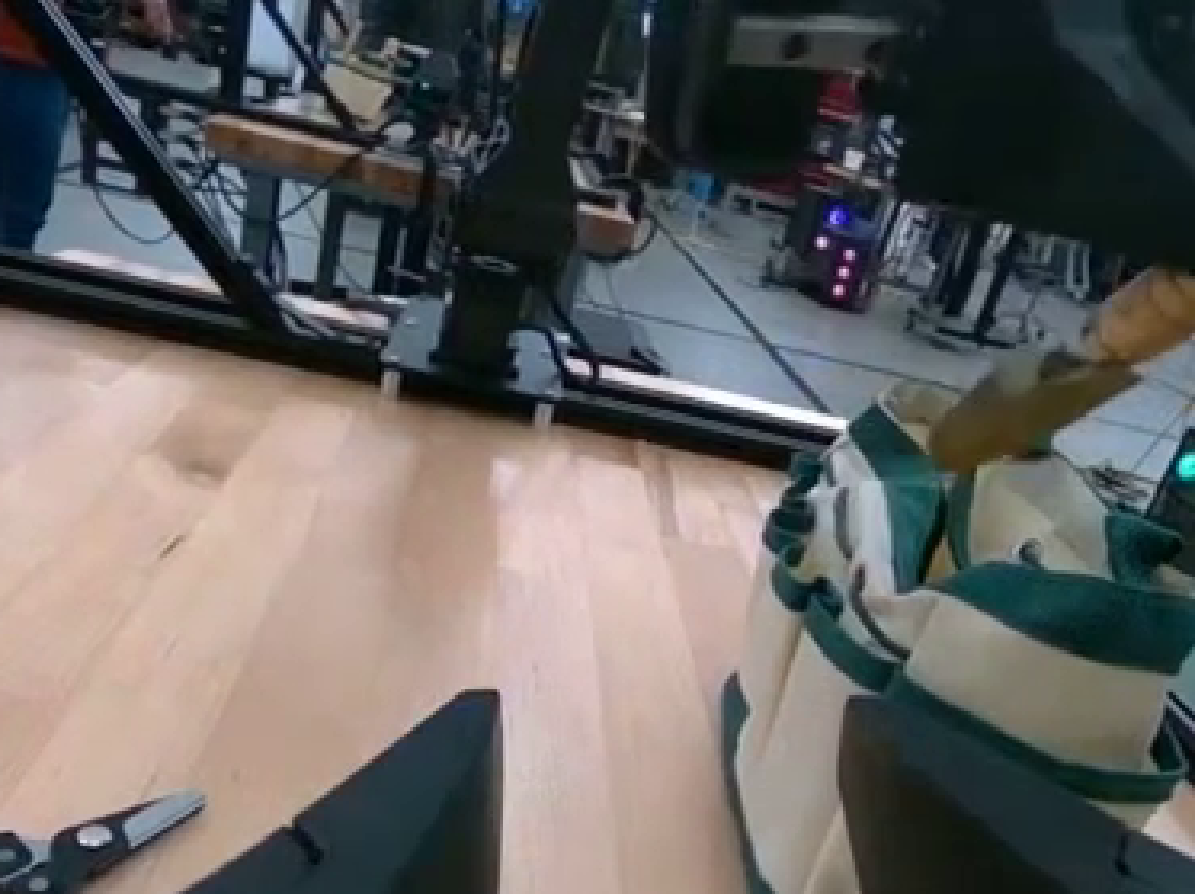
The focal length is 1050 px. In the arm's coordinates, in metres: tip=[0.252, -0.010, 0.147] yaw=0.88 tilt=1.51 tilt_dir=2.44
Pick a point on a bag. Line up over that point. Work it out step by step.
Bag: pixel (972, 597)
Where the gripper would land: below the image
Error right in the image ≈ 0.095 m
Error up in the image ≈ 0.144 m
Image right, in the arm's axes = (cos(yaw), sin(yaw)) = (cos(0.88), sin(0.88)) = (0.637, 0.771)
Image up, in the arm's axes = (-sin(yaw), cos(yaw)) = (-0.771, 0.637)
Move = error right × image right + error up × image up = 0.095 × (0.637, 0.771) + 0.144 × (-0.771, 0.637) = (-0.051, 0.165) m
New position = tip + move = (0.252, -0.010) + (-0.051, 0.165) = (0.201, 0.155) m
Distance to move = √((-0.051)² + 0.165²) = 0.173 m
Lined up before the move (within 0.02 m)? 0.173 ≥ 0.02, so no
